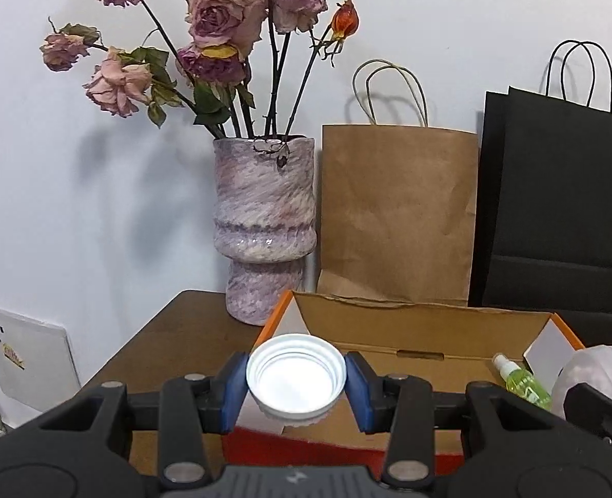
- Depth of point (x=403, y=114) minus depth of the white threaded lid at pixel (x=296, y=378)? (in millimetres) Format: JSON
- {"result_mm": 363}
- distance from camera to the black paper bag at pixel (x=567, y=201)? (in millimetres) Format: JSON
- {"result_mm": 388}
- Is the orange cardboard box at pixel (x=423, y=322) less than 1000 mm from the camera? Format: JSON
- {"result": true}
